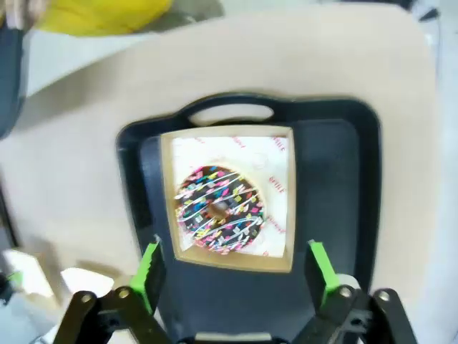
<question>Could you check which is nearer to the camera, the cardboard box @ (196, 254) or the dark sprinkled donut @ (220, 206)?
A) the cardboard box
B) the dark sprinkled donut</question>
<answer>B</answer>
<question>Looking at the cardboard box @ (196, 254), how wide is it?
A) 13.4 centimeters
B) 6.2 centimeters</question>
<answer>A</answer>
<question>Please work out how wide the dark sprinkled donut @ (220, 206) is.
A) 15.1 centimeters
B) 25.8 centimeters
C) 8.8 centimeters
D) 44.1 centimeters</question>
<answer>C</answer>
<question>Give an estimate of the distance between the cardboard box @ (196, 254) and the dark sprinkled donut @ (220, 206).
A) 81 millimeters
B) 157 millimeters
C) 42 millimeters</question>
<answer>A</answer>
